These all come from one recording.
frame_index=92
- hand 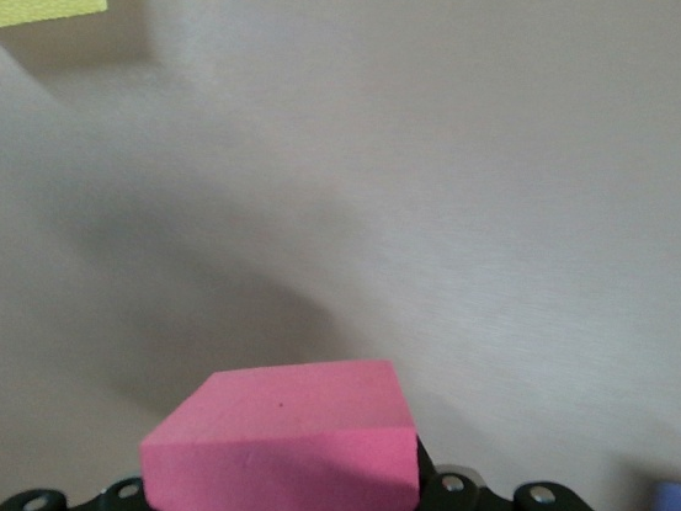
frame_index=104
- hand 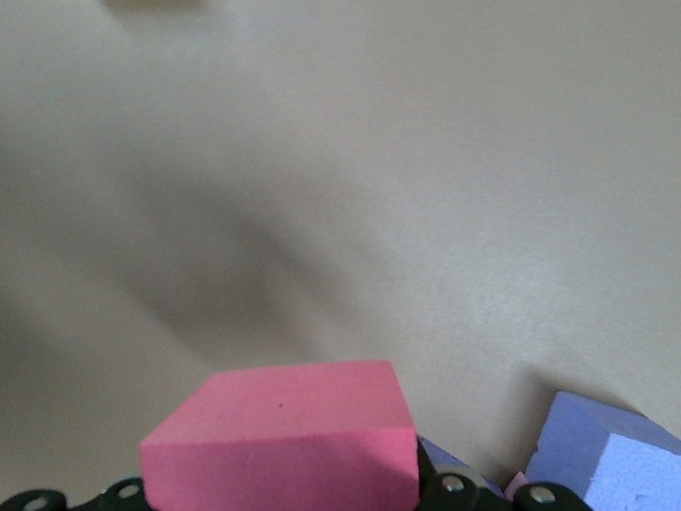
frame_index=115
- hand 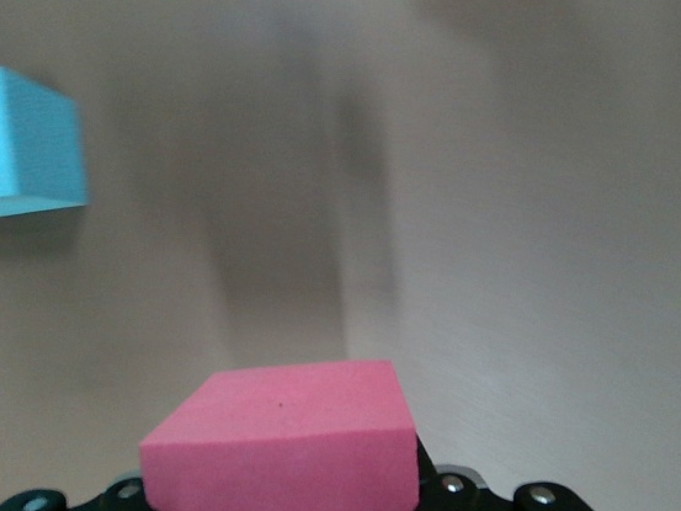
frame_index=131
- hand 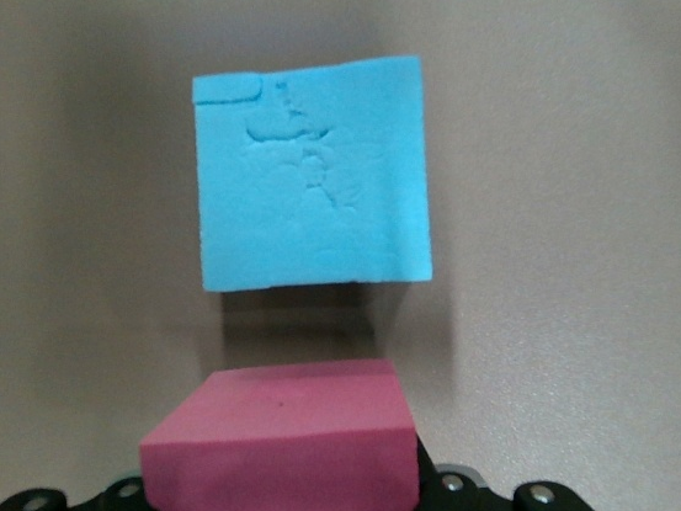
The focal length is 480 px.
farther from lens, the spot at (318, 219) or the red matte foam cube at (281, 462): The spot at (318, 219)
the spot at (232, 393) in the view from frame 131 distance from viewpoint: 5 inches
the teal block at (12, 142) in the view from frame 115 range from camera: 8 inches
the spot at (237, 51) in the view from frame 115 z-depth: 10 inches
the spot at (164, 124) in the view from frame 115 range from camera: 10 inches
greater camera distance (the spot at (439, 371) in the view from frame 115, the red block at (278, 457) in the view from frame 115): The spot at (439, 371) in the view from frame 115
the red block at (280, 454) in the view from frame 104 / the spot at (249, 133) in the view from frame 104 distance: 9 inches
